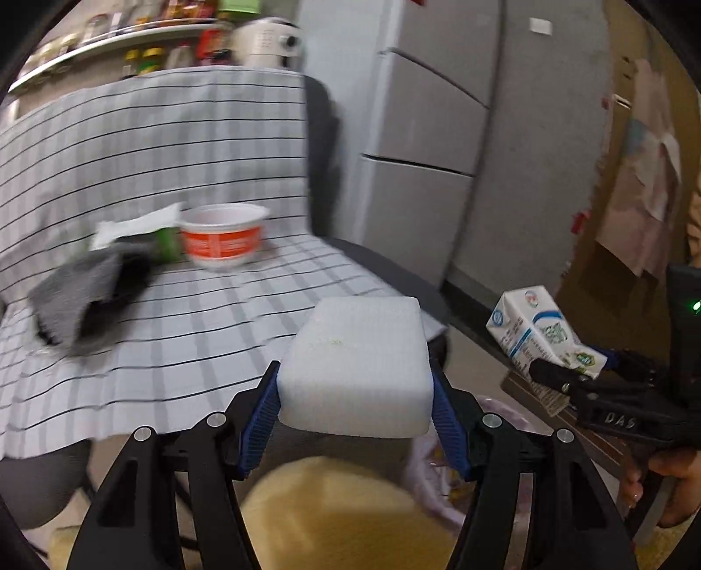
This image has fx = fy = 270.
the white foam block located at (354, 372) grip opening ... 7 cm
viewer distance to the small carton ... 18 cm
